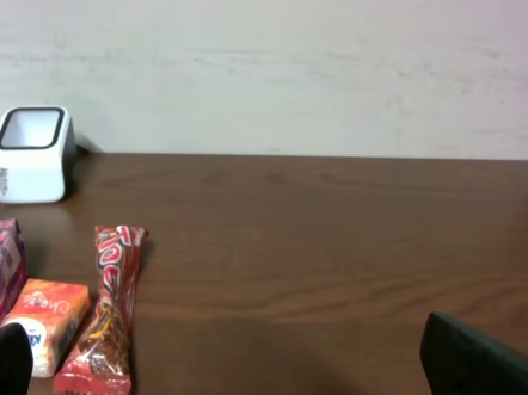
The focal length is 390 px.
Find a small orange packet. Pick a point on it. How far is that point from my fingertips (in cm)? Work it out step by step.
Where the fingertips would meet: pixel (217, 355), depth ~ 9.5 cm
Small orange packet: pixel (50, 308), depth ~ 27.7 cm
Ahead = object depth - fingertip depth = 27.7 - 9.5 = 18.2 cm
Right of the fingertips ~ -12.0 cm
Down from the fingertips ~ 3.4 cm
Straight-line distance = sqrt(ahead**2 + right**2 + down**2) = sqrt(18.2**2 + (-12.0)**2 + 3.4**2) = 22.1 cm
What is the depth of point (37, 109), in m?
0.488
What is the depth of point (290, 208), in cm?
46.5
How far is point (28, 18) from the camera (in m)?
0.499
